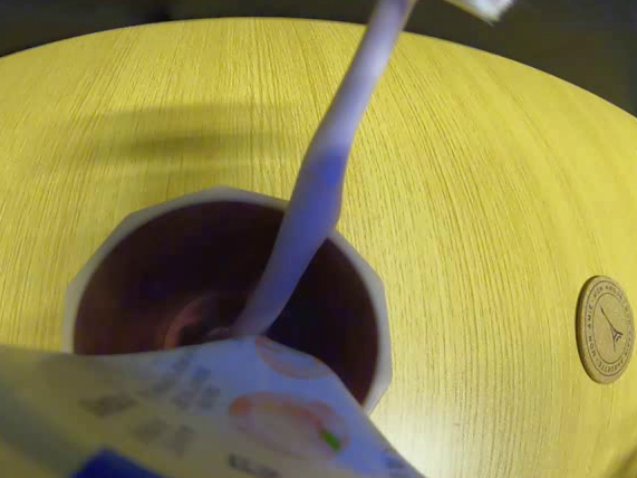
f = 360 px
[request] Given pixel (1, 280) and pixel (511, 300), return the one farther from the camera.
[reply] Measured from the camera, the farther of pixel (1, 280) and pixel (511, 300) is pixel (511, 300).
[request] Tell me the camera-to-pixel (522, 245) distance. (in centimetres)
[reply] The range from the camera to pixel (522, 245) is 22.6 centimeters.
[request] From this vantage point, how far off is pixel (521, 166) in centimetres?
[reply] The distance between the lens and pixel (521, 166) is 26.1 centimeters.
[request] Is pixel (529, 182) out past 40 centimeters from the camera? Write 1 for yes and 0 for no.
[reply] 0
